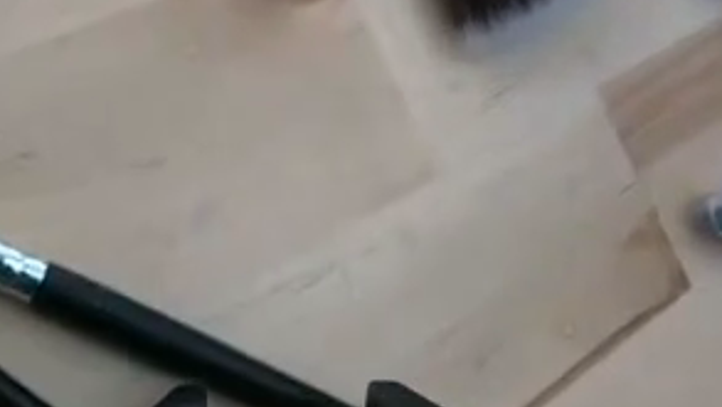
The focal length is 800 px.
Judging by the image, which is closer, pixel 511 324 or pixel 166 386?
pixel 166 386

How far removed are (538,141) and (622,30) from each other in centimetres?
3.5

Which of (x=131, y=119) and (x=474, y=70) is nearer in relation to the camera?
(x=131, y=119)

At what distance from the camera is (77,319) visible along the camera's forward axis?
10.0cm

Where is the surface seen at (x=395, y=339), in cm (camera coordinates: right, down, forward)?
(0.5, 2.2, 12.9)

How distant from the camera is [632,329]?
6.19 inches

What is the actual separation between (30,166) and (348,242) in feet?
0.17

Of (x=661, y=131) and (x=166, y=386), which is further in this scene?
(x=661, y=131)

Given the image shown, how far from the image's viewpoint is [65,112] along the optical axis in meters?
0.11

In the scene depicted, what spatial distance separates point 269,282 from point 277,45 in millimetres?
38

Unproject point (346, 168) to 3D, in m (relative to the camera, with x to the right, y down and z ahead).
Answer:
(-0.003, -0.005, 0.130)

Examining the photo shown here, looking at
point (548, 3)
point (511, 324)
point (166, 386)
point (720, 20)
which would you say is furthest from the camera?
point (720, 20)

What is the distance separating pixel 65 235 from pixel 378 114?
56 millimetres

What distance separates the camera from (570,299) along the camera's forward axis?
0.15 meters

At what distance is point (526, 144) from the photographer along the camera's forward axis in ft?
0.50

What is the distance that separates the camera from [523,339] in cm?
14.3

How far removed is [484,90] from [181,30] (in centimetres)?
5.7

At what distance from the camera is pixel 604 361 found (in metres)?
0.15

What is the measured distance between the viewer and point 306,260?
12.3 centimetres

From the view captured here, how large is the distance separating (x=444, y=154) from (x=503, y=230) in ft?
0.06

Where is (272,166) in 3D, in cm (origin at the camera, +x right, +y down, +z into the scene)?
(-1.4, -0.6, 12.3)

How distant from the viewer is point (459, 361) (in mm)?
134

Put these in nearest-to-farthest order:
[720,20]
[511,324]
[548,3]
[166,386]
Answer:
1. [166,386]
2. [511,324]
3. [548,3]
4. [720,20]
